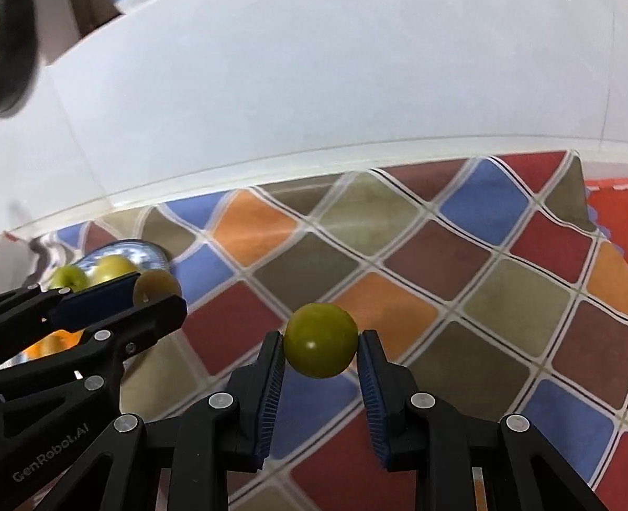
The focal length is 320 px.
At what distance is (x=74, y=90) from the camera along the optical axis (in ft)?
0.80

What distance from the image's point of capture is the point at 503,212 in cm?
25.5

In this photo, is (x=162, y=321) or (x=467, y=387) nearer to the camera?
(x=162, y=321)

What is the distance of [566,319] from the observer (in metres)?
0.17

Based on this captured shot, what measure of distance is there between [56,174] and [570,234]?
1.939ft

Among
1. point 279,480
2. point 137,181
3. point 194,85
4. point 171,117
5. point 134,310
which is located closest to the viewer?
point 134,310

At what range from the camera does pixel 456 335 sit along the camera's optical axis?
7.57 inches

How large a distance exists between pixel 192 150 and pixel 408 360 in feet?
0.89

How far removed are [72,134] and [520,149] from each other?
0.48 m

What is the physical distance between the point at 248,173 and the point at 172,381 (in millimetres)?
203

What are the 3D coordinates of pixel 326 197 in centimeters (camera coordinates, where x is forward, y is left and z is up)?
(27.9, -1.1, 5.1)

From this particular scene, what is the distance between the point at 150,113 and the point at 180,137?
0.04 meters

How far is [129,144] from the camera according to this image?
0.29 metres

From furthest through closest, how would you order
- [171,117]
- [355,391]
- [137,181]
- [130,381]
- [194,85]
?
[137,181] → [171,117] → [194,85] → [130,381] → [355,391]

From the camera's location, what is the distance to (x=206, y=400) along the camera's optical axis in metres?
0.07

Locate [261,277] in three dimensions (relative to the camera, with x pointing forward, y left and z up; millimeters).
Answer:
(270, 44, -18)

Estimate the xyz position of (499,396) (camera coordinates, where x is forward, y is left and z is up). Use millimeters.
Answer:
(155, -109, -84)

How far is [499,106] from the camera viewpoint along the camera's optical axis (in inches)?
9.32

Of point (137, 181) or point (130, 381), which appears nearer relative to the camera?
point (130, 381)

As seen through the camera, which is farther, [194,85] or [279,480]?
[194,85]

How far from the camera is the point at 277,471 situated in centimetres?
15.3

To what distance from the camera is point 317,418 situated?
174mm

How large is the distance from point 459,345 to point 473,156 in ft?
0.56
